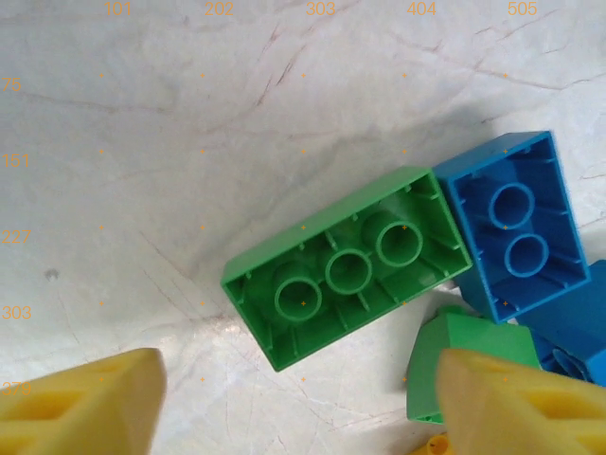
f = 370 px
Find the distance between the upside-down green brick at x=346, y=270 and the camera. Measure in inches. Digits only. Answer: 4
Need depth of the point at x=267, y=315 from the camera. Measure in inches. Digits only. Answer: 5
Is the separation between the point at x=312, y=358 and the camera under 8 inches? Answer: yes
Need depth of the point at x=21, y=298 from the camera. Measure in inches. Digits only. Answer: 5
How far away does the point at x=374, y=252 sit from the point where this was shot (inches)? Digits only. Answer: 4
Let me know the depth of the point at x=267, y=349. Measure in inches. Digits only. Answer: 4
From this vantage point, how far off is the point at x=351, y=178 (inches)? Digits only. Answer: 5
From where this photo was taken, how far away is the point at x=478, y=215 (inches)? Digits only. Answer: 4
